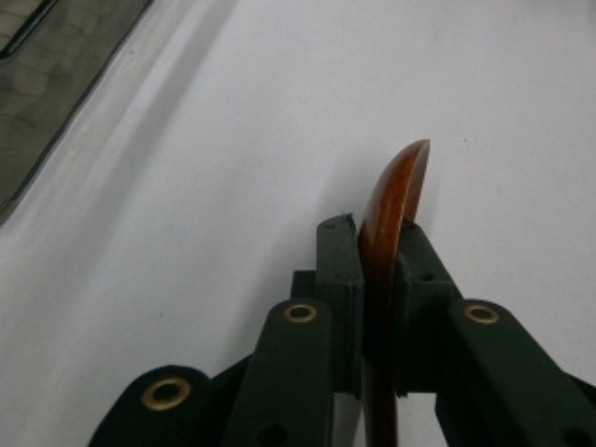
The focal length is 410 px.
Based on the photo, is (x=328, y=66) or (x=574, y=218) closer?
(x=574, y=218)

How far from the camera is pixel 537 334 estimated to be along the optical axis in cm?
11.3

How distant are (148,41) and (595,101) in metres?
0.175

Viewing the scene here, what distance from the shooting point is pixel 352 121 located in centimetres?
14.3

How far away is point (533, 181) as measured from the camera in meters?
0.135

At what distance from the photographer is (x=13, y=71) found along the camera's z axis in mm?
111

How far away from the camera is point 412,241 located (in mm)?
88

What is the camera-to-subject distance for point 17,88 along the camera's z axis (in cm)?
11.4

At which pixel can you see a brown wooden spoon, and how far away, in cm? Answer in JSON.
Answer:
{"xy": [392, 200], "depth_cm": 8.9}

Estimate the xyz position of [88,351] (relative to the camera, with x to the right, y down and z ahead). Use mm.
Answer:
(-54, 33, 110)

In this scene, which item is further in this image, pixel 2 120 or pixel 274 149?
pixel 274 149

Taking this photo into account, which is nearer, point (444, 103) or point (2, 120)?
point (2, 120)

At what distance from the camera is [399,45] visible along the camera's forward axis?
16.0cm

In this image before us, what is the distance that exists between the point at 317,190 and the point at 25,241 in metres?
0.087

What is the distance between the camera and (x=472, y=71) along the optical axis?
155 mm

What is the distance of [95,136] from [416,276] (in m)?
0.114

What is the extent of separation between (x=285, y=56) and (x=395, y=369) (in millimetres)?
123

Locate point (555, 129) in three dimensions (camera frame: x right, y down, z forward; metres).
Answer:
(0.098, -0.036, 0.145)
